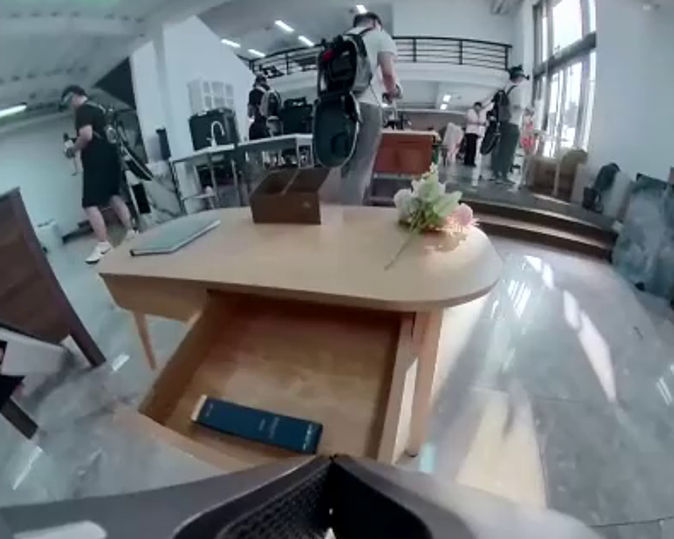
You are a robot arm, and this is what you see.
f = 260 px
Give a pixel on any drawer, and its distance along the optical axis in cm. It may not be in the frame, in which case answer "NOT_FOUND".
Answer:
[296, 357], 37.8 centimeters
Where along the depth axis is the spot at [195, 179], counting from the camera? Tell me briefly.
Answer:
In this image, the depth of the spot at [195, 179] is roughly 323.2 centimeters.
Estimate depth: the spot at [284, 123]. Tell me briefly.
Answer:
From the viewpoint of this photo, the spot at [284, 123] is 332.4 centimeters away.
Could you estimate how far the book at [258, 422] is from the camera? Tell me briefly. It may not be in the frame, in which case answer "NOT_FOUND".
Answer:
Along the camera's viewing axis, the book at [258, 422] is 28.0 centimeters out.
